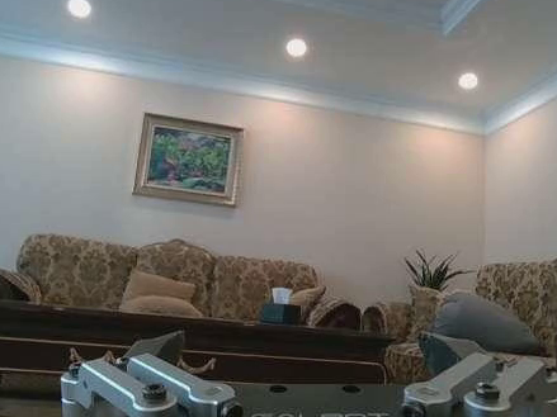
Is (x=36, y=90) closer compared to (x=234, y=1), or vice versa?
(x=234, y=1)

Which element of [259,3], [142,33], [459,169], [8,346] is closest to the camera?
[8,346]

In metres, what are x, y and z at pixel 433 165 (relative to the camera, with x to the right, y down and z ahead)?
(1.346, -0.374, 4.338)

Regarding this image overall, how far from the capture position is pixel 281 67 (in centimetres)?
400.1

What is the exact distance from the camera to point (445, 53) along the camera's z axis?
363.5 cm

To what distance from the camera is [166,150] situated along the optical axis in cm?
382.6

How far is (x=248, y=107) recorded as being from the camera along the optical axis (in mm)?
4051

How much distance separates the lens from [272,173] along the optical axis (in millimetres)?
3975

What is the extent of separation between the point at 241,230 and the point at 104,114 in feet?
4.448

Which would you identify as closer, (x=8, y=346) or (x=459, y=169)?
(x=8, y=346)

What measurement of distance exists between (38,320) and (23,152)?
8.216 feet

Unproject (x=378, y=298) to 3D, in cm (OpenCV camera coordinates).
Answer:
(78.5, 70.8, 387.3)

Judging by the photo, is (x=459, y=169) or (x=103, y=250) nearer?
(x=103, y=250)

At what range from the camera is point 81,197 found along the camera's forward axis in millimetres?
3619

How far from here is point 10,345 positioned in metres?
1.454

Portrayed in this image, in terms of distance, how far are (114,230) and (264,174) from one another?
3.977 feet

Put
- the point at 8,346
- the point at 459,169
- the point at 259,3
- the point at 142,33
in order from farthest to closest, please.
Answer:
the point at 459,169
the point at 142,33
the point at 259,3
the point at 8,346

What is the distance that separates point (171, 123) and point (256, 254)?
1.205 metres

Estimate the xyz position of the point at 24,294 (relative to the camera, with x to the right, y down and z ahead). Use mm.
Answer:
(-1348, 459, 2611)

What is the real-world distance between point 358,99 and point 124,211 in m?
2.138

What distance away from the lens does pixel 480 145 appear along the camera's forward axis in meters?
4.510

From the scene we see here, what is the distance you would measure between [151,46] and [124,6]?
0.479 m

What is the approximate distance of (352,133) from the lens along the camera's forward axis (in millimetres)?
4214
